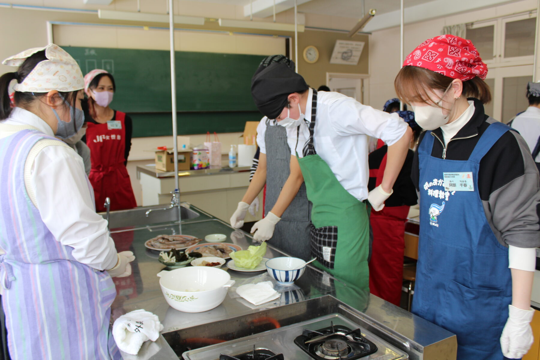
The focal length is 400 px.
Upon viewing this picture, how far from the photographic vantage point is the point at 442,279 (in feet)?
4.33

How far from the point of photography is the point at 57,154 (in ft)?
3.29

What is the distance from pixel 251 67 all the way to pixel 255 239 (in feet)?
16.8

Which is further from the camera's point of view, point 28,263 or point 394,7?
point 394,7

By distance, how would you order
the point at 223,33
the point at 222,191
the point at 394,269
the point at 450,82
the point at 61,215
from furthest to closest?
the point at 223,33, the point at 222,191, the point at 394,269, the point at 450,82, the point at 61,215

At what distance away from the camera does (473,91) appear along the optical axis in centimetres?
129

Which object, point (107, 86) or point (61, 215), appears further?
point (107, 86)

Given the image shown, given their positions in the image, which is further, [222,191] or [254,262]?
[222,191]

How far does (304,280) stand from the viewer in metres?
1.42

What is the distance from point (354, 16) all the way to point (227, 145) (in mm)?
3458

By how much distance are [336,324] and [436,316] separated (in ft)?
1.28

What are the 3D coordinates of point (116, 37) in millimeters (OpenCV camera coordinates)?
(-2130, -1988, 5598)

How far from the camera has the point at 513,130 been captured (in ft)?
3.88

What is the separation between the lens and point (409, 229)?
264 cm

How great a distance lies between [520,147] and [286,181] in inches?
42.2

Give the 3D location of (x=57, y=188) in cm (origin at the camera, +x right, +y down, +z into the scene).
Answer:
(-52, 2, 99)

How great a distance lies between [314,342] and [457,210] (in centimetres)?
61

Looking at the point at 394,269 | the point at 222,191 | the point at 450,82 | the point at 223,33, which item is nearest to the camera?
the point at 450,82

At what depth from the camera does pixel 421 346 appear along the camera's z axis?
0.97 metres

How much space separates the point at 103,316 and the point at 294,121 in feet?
3.58

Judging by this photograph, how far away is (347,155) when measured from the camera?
1.73m

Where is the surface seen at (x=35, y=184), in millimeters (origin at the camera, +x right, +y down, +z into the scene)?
(-571, 12, 979)

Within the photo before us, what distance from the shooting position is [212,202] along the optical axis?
444 cm
